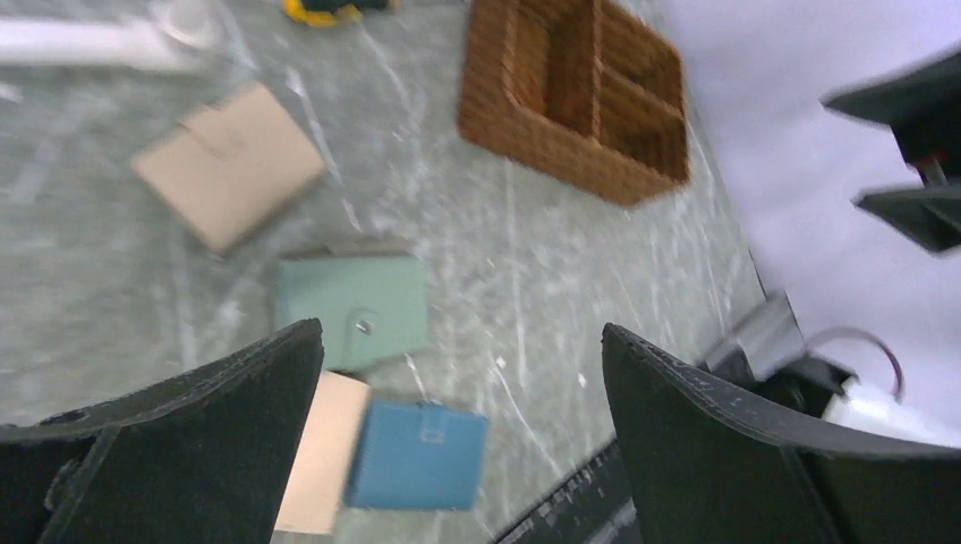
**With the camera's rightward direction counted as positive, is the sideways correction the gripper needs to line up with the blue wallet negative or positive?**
Negative.

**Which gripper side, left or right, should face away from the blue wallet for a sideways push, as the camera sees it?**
Right.

